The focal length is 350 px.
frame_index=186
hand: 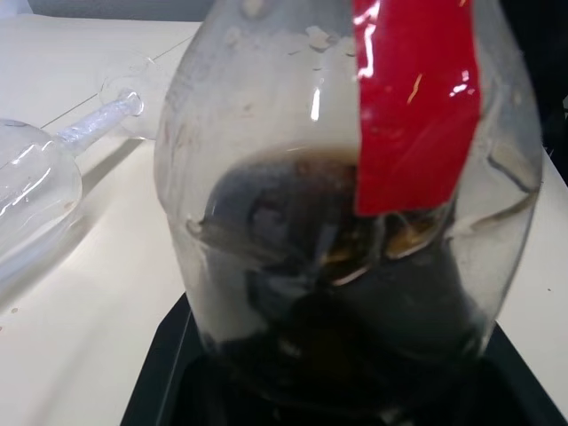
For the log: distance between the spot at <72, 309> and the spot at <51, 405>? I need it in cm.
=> 4.4 cm
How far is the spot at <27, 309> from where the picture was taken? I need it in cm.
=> 16.3 cm
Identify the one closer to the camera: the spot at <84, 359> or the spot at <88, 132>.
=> The spot at <84, 359>
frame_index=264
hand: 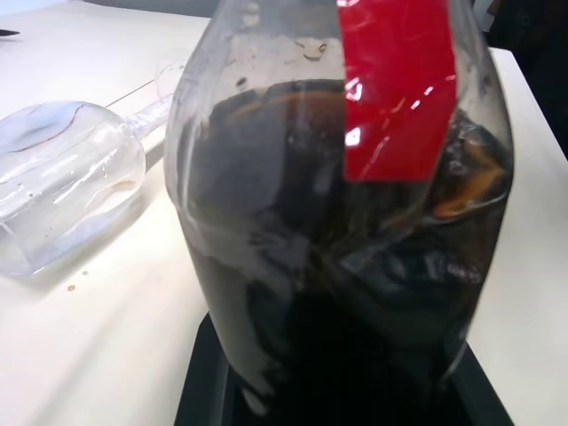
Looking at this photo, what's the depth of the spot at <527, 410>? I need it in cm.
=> 13.4 cm
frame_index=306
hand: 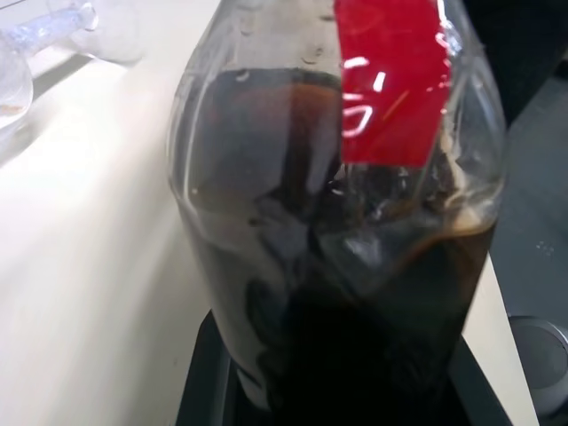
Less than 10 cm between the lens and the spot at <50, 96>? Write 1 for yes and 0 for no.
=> 0
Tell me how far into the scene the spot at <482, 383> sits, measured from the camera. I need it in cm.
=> 6.4 cm
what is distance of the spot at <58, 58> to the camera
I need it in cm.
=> 25.0 cm
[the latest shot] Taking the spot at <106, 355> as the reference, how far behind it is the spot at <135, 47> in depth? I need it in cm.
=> 15.4 cm
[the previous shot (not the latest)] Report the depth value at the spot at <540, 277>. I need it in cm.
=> 18.5 cm
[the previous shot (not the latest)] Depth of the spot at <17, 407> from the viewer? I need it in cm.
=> 12.9 cm
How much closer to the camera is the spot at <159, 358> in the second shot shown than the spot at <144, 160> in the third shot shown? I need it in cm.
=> 5.1 cm
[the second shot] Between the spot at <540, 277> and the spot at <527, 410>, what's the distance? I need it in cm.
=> 7.9 cm
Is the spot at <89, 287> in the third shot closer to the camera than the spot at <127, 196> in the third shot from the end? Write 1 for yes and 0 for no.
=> 1
